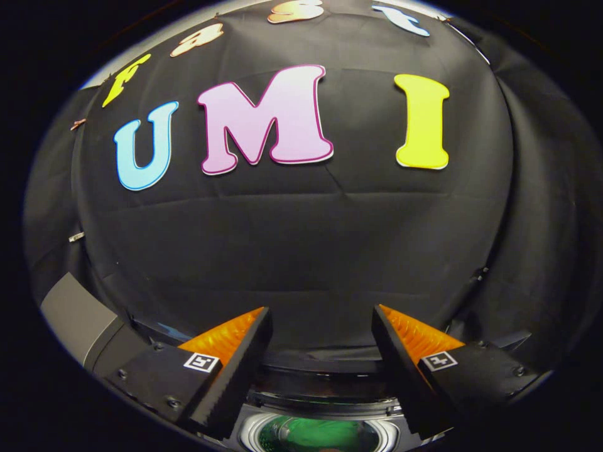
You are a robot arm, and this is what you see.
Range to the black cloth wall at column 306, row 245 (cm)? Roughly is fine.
55 centimeters.
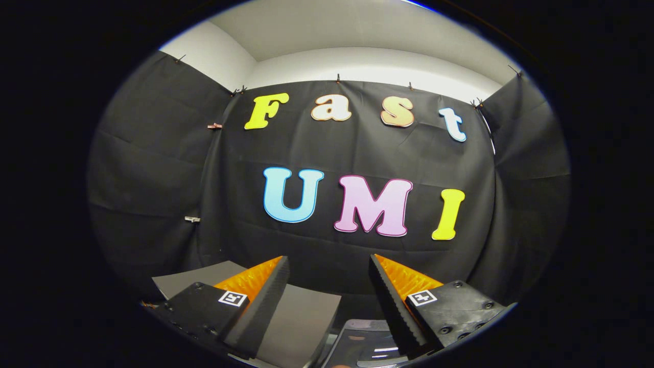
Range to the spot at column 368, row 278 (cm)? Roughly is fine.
72 centimeters.
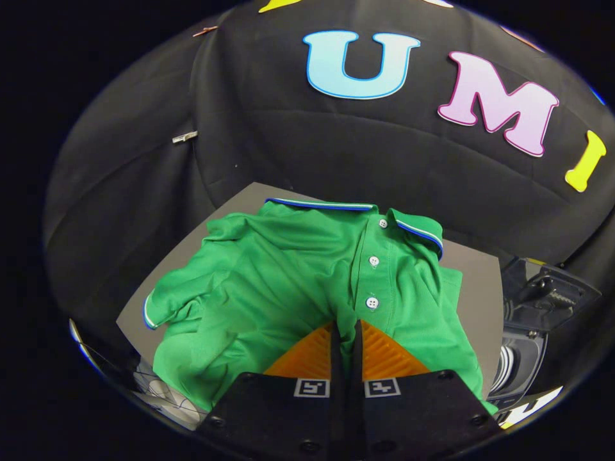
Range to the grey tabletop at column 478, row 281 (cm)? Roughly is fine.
16 centimeters.
